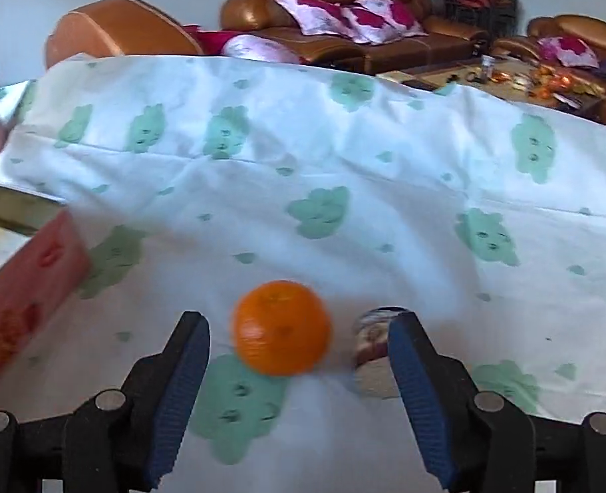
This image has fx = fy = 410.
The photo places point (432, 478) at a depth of 14.6cm.
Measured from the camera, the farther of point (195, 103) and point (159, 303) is point (195, 103).
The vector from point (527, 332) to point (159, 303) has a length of 21.0cm.
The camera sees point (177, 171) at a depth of 33.8cm.
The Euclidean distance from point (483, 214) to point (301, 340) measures 19.6cm.
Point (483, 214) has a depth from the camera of 29.4cm.
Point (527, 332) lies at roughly 20.4cm from the camera.
